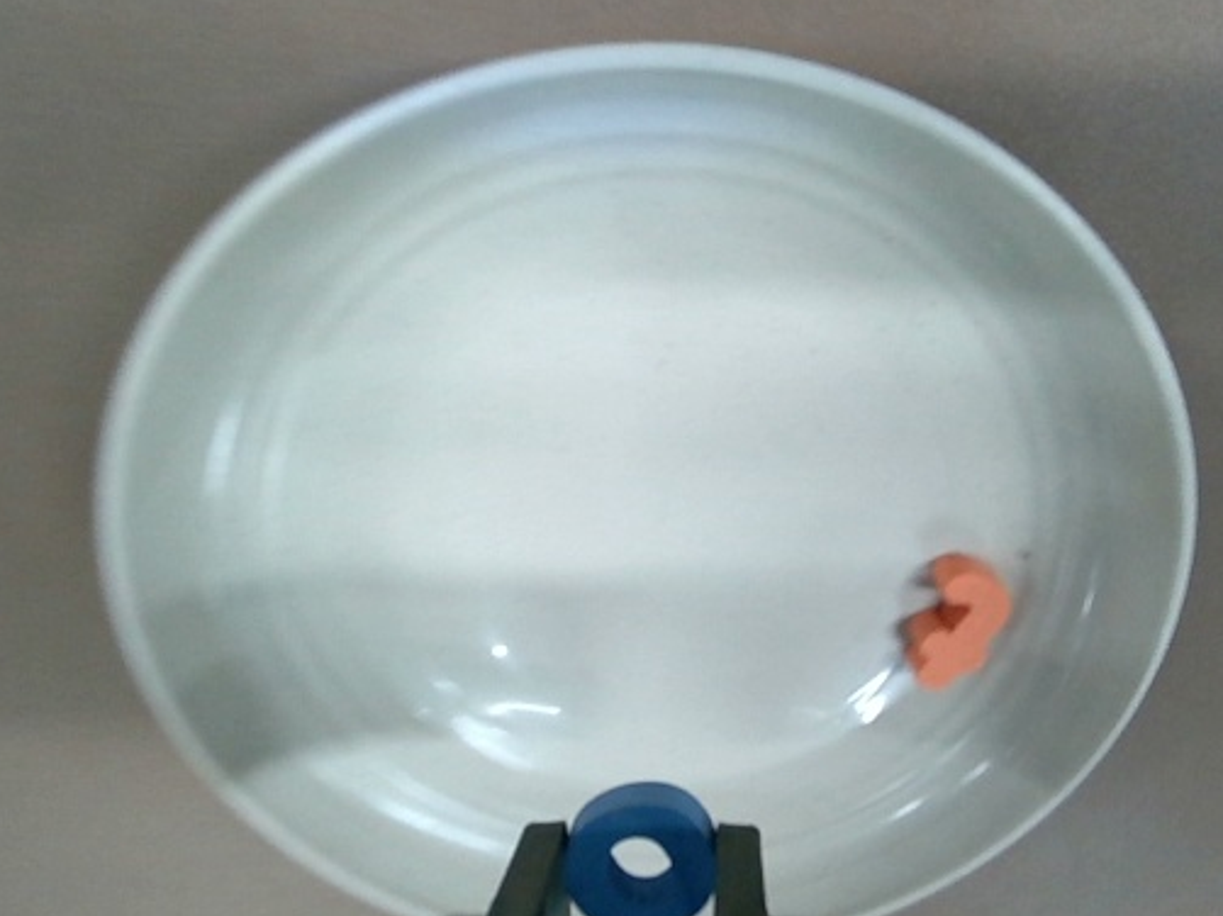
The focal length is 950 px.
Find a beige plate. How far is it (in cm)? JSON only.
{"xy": [656, 415], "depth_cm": 18.1}
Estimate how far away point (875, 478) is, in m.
0.190
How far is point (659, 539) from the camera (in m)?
0.194
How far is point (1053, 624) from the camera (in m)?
0.202
